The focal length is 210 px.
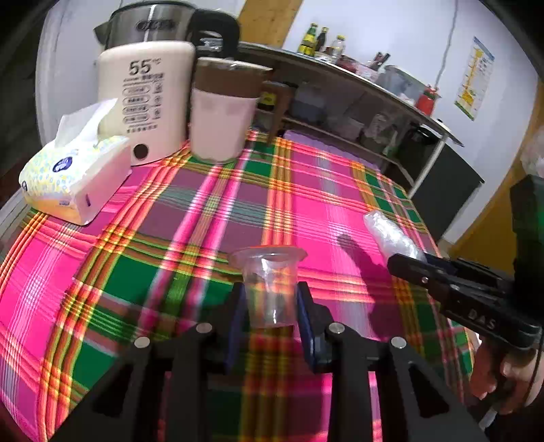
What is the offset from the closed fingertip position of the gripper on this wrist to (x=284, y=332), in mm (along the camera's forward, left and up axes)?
(4, -11, -34)

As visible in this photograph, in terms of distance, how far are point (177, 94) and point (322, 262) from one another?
24.7 cm

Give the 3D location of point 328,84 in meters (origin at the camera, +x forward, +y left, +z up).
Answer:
(0.903, -0.327, 0.820)

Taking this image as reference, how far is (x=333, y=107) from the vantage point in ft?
3.302

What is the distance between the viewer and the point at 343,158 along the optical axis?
1.175ft

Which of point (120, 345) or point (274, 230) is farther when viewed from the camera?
point (274, 230)

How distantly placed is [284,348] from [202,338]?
0.251ft

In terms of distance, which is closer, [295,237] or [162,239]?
[162,239]

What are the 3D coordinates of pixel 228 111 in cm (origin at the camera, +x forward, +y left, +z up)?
(20.5, 4.6, 13.8)

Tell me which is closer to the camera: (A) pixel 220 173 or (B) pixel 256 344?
(B) pixel 256 344

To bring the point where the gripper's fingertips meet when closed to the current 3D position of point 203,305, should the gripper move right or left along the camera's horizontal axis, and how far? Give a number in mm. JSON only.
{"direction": "left", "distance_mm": 45}

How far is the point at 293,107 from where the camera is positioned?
3.087ft

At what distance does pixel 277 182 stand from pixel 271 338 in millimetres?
192

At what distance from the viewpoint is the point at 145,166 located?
0.218m

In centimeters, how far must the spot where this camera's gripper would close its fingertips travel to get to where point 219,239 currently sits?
6.9

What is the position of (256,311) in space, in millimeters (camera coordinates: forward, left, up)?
(103, 6, -40)

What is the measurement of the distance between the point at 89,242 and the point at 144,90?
0.553ft

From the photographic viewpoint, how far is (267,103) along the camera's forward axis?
3.079 feet

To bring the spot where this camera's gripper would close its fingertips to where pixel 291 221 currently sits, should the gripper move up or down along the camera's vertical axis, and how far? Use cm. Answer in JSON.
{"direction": "up", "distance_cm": 4.8}

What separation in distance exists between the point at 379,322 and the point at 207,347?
153mm

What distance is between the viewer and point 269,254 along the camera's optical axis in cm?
11.0

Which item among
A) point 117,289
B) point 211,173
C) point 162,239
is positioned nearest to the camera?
point 117,289

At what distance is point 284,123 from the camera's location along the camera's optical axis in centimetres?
104.4

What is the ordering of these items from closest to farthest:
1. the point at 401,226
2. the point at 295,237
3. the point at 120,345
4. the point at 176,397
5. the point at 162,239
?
the point at 176,397
the point at 120,345
the point at 162,239
the point at 295,237
the point at 401,226

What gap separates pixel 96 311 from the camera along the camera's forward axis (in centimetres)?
10.0

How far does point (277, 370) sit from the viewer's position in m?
0.114

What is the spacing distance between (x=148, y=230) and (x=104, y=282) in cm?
6.1
